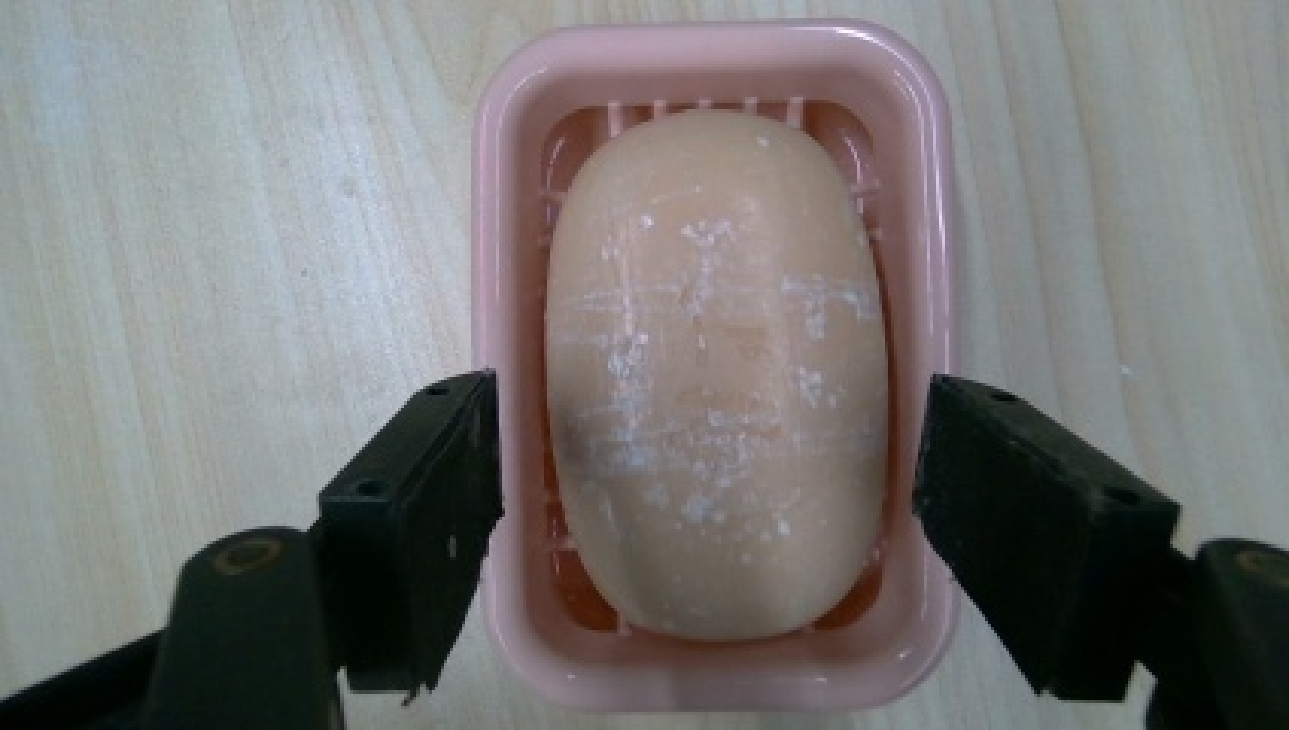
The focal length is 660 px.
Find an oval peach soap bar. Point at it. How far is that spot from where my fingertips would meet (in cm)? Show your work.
Where the fingertips would meet: at (695, 403), depth ≈ 11.2 cm
Oval peach soap bar: at (718, 348), depth ≈ 10.4 cm
Forward = object depth − fingertip depth = 10.4 − 11.2 = -0.8 cm
Right of the fingertips ≈ 0.3 cm
Down from the fingertips ≈ -0.9 cm
Straight-line distance = √(forward² + right² + down²) = √((-0.8)² + 0.3² + (-0.9)²) = 1.2 cm
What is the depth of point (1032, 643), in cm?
7.1
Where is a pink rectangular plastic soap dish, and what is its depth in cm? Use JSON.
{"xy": [834, 77], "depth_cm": 11.7}
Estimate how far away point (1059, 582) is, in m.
0.067
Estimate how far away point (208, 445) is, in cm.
15.2
